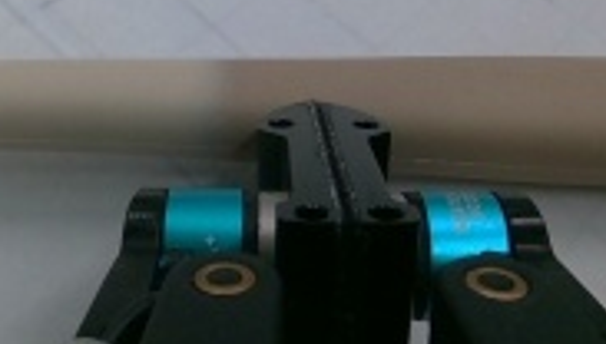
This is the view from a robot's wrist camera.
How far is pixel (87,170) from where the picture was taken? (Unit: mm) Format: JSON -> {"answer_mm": 99}
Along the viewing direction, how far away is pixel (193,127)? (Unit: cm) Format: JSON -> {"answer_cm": 9.8}
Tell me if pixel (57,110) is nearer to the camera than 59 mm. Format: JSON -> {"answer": false}
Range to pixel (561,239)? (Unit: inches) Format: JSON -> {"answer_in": 4.3}
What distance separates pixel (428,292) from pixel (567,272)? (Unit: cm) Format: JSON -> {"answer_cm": 1.4}
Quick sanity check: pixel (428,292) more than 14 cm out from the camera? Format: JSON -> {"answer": false}
